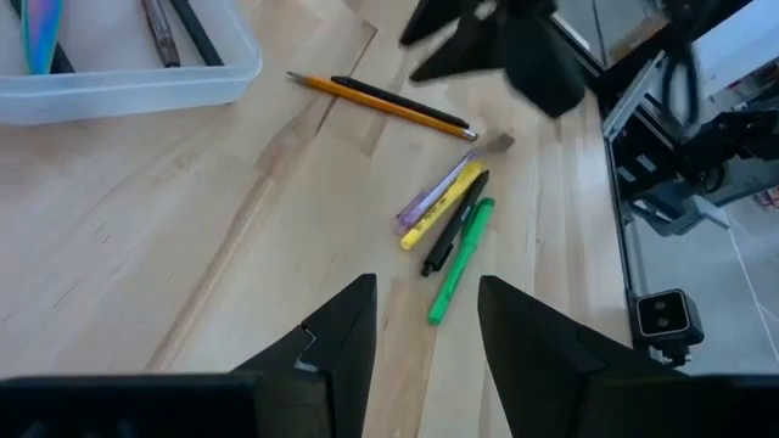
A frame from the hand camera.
Is the brown pen at pixel (166,35) sitting left or right of the fingertips?
=> left
To center the orange pencil at pixel (318,83) on the gripper's axis, what sideways and vertical motion is required, in cm?
=> 6.6 cm to the left; 5.3 cm up
To aim at the brown pen at pixel (166,35), must I shift up or down in what my camera sees?
=> up
Please find the distance between the yellow marker at pixel (475,168) and the gripper's fingertips. I need it in cm.
=> around 27.0 cm
